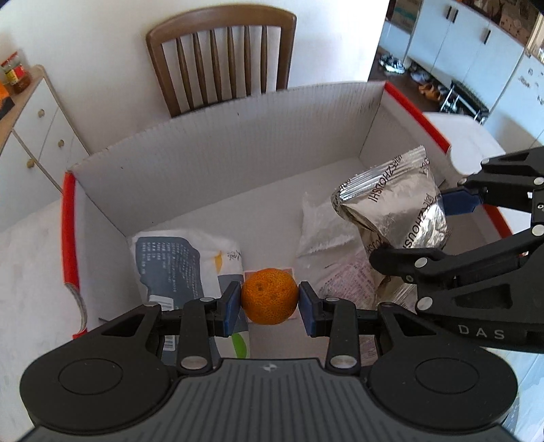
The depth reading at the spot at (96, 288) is 124 millimeters.
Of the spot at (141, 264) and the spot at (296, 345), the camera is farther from the spot at (296, 345).
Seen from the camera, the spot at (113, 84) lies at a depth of 631 millimeters.
